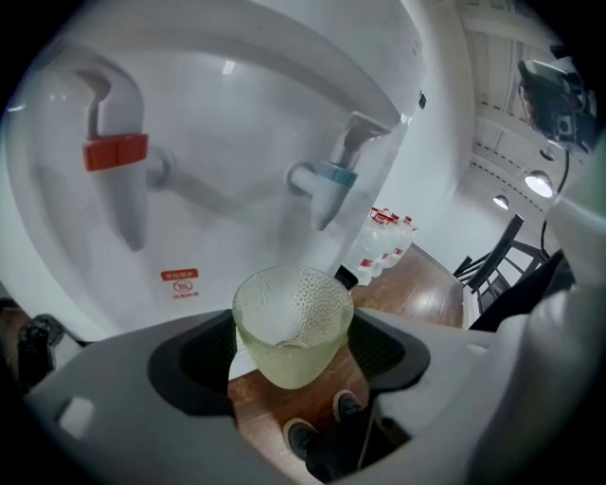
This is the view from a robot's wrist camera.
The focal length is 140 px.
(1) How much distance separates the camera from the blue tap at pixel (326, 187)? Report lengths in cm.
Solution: 10.0 centimetres
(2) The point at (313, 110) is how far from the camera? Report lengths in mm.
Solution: 99 millimetres
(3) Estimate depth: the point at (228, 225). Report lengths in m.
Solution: 0.123 metres
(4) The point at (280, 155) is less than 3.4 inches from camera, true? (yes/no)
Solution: No
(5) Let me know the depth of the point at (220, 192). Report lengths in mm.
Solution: 104 millimetres
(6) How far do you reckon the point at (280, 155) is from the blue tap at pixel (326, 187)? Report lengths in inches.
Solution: 2.0 inches
